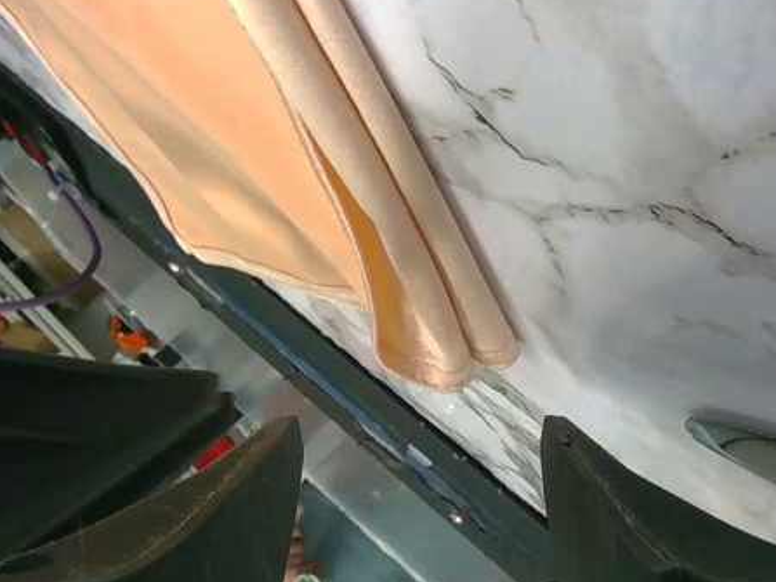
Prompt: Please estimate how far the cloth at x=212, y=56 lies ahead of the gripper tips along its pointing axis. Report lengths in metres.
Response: 0.084

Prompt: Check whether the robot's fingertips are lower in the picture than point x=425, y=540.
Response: no

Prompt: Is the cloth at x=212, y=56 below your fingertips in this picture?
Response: no

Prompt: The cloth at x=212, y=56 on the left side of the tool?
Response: yes

